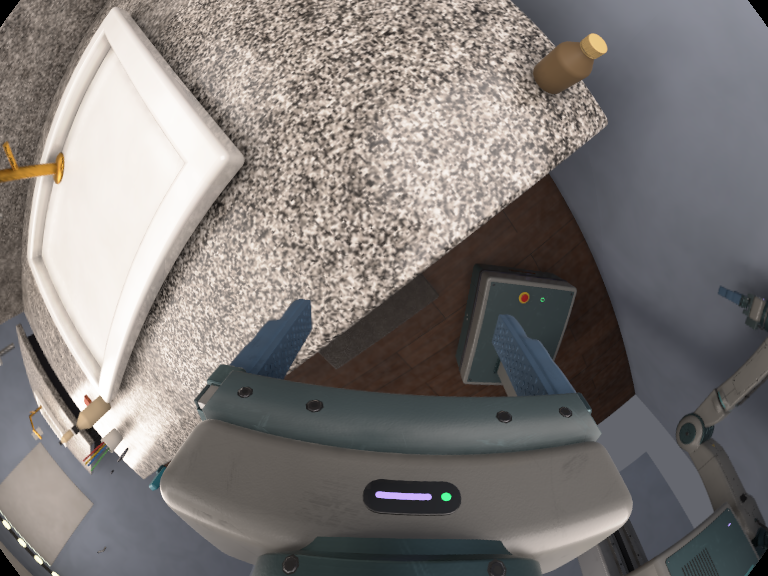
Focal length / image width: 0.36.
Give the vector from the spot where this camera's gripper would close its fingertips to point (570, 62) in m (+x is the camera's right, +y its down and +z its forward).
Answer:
(0.198, -0.275, 0.029)

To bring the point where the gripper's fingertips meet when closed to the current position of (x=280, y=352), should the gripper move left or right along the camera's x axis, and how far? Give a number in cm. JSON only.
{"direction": "left", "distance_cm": 5.8}

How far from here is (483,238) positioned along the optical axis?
1.226 metres

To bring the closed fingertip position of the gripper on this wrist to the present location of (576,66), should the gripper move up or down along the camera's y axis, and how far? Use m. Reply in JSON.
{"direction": "up", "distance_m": 0.270}

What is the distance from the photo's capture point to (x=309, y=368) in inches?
60.13

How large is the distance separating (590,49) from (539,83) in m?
0.115

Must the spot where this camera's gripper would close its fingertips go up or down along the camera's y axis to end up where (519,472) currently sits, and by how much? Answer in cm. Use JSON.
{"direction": "down", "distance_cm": 2.0}

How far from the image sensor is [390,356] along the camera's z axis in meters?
1.459

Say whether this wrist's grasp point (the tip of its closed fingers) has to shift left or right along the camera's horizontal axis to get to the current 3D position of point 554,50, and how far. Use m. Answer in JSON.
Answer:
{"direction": "right", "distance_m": 0.190}

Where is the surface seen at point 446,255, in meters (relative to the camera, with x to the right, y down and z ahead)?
(0.289, -0.150, 1.266)

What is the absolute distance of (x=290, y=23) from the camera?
26.4 centimetres

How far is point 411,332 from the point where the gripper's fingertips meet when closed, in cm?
126.5

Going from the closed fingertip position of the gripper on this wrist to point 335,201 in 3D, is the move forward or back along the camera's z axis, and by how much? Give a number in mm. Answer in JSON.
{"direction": "forward", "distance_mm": 190}

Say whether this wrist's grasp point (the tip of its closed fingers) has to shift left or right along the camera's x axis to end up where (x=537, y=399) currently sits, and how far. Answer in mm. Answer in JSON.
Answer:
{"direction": "right", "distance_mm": 34}

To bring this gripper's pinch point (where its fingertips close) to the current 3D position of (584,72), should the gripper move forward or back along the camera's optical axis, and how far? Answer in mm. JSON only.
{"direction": "forward", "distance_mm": 31}

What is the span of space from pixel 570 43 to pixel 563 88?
0.075 metres

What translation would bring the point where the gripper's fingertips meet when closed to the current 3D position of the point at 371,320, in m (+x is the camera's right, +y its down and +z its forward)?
(-0.074, 0.141, 1.217)

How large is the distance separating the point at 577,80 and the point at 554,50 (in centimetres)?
4.6

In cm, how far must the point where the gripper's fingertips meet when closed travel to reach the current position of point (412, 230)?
21.9

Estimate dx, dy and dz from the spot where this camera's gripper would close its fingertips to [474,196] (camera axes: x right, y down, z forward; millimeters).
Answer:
(105, -139, 175)
